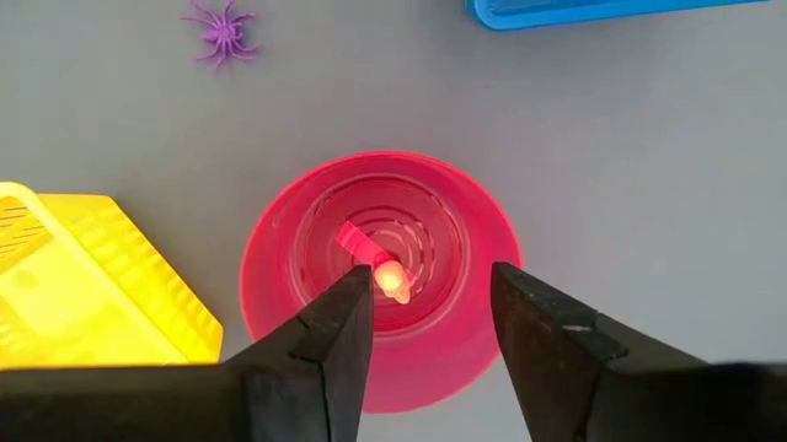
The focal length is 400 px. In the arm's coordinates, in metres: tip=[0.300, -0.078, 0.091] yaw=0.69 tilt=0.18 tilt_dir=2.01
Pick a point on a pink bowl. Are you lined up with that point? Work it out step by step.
Pink bowl: pixel (413, 203)
Going straight down, the gripper lands at: (404, 220)
Offset right in the picture ~ 0.004 m
Offset up in the picture ~ 0.010 m
Picture right, in the arm's axes = (cos(yaw), sin(yaw)) = (cos(0.69), sin(0.69)) = (0.771, 0.637)
Picture up, in the arm's axes = (-sin(yaw), cos(yaw)) = (-0.637, 0.771)
Move = offset right * picture right + offset up * picture up = 0.004 * (0.771, 0.637) + 0.010 * (-0.637, 0.771) = (-0.003, 0.010) m
New position = tip + move = (0.300, -0.078) + (-0.003, 0.010) = (0.297, -0.068) m
Length of the move = sqrt((-0.003)**2 + 0.010**2) = 0.010 m
Lined up (within 0.02 m)? 0.010 < 0.02, so yes
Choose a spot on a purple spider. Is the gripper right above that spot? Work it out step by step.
Purple spider: pixel (223, 34)
Going straight down, the gripper lands at: (404, 220)
Offset right in the picture ~ -0.082 m
Offset up in the picture ~ 0.086 m
Picture right, in the arm's axes = (cos(yaw), sin(yaw)) = (cos(0.69), sin(0.69)) = (0.771, 0.637)
Picture up, in the arm's axes = (-sin(yaw), cos(yaw)) = (-0.637, 0.771)
Move = offset right * picture right + offset up * picture up = -0.082 * (0.771, 0.637) + 0.086 * (-0.637, 0.771) = (-0.118, 0.014) m
New position = tip + move = (0.300, -0.078) + (-0.118, 0.014) = (0.182, -0.064) m
Length of the move = sqrt((-0.118)**2 + 0.014**2) = 0.119 m
Lined up (within 0.02 m)? 0.119 >= 0.02, so no
